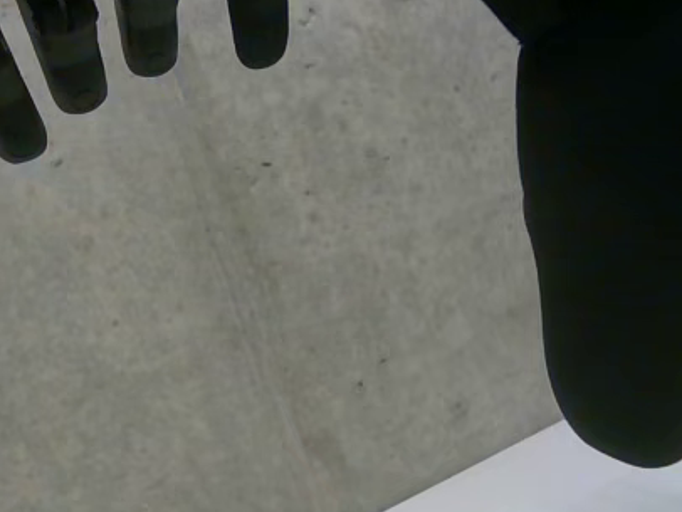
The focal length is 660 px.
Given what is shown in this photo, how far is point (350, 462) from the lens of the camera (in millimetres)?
748

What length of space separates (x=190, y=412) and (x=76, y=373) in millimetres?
125

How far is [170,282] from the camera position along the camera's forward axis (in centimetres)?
68.0

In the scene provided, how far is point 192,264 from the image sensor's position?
691mm

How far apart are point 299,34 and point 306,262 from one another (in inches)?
9.99

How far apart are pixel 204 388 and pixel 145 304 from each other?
109 mm

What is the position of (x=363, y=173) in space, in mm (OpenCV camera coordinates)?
(24, -93, 776)

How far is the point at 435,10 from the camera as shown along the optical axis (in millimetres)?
825

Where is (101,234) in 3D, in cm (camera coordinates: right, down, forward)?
(-24.3, -2.2, 65.6)

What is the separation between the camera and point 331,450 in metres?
0.740

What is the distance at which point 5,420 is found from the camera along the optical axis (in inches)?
23.92

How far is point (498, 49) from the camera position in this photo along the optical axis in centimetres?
85.8

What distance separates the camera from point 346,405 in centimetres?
75.1

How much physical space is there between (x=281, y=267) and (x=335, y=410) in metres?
0.175

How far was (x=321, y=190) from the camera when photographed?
754 millimetres

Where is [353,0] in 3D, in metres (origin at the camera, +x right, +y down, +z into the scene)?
(0.012, -0.290, 0.784)

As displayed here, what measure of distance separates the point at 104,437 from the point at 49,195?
0.250 meters

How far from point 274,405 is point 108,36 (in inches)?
16.69
